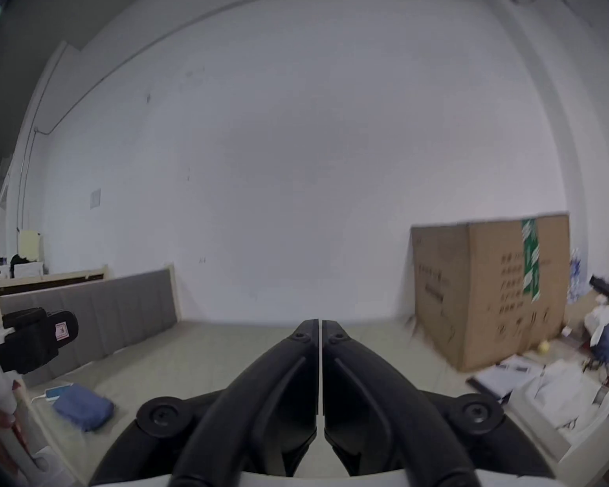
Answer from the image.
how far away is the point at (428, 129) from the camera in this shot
about 107.6 centimetres
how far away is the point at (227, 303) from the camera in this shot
about 132.5 centimetres
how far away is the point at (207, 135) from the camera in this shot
about 130.4 centimetres
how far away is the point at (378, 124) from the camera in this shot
about 112.5 centimetres
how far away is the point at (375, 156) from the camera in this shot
about 114.2 centimetres
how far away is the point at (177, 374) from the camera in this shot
about 69.4 centimetres
